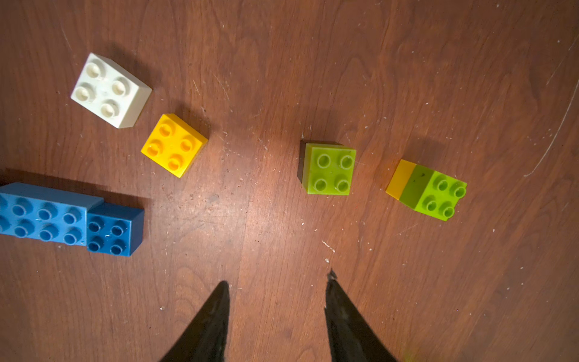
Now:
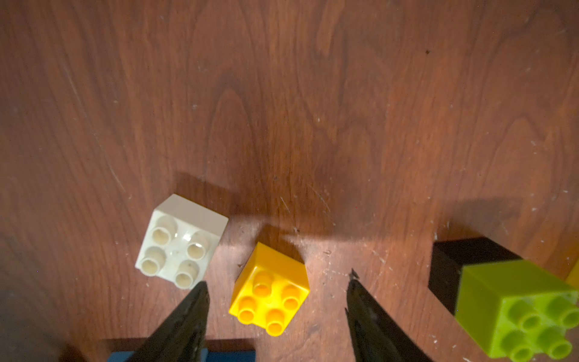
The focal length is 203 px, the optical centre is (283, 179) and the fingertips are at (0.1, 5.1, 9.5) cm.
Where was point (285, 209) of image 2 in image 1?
[196, 91]
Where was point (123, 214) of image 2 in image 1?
[67, 69]
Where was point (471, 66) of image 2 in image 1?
[324, 13]
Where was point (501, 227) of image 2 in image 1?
[345, 136]
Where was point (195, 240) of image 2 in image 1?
[118, 80]
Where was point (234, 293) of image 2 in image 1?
[147, 138]
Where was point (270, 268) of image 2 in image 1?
[174, 120]
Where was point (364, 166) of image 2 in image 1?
[254, 69]
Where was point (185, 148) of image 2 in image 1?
[123, 25]
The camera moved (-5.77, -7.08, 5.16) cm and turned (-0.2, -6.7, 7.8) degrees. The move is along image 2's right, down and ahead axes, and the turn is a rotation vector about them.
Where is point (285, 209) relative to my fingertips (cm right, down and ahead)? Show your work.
Same point in image 1: (196, 91)
Lens distortion: small, but non-square pixels can throw off triangulation
Estimated depth ≈ 11.2 cm
Right of the camera ≈ 0.1 cm
Down from the camera ≈ 1.5 cm
Offset = (right, down, depth) − fingertips = (0.1, 1.5, 11.2) − (0.1, 5.1, 9.5) = (0.0, -3.6, 1.7) cm
Between the fingers? no
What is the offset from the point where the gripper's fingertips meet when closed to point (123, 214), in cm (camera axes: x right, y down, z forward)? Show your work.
Same point in image 1: (67, 69)
Lens distortion: small, but non-square pixels can throw off triangulation
Estimated depth ≈ 10.8 cm
Right of the camera = (x − centre x) × depth ÷ focal length = (123 − 283) × 10.8 ÷ 203 = -8.5 cm
Down from the camera = (y − centre y) × depth ÷ focal length = (214 − 179) × 10.8 ÷ 203 = 1.9 cm
Offset = (right, down, depth) − fingertips = (-8.5, 1.9, 10.8) − (0.1, 5.1, 9.5) = (-8.6, -3.2, 1.3) cm
Between the fingers? no
